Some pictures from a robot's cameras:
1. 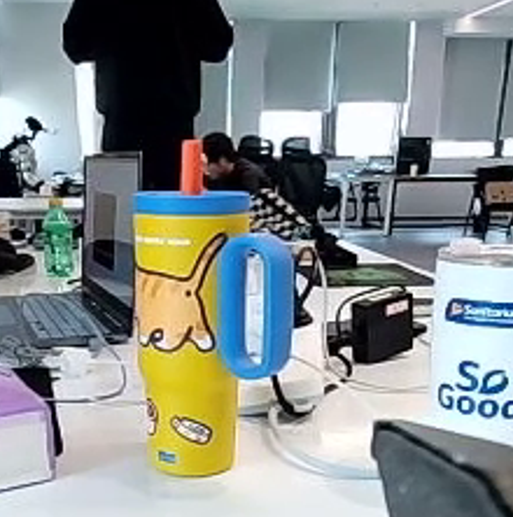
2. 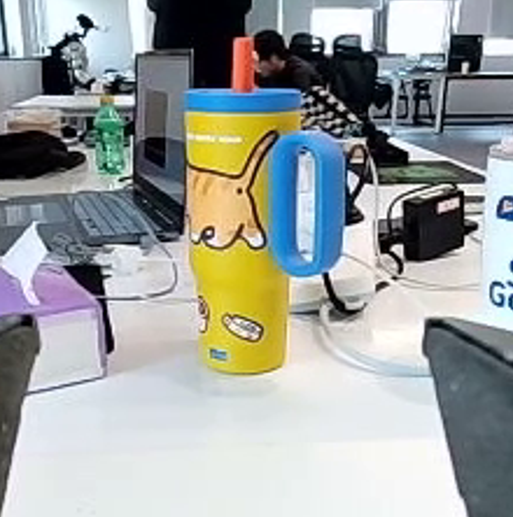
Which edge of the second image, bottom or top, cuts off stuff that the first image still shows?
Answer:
top
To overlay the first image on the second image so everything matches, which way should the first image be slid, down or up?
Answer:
up
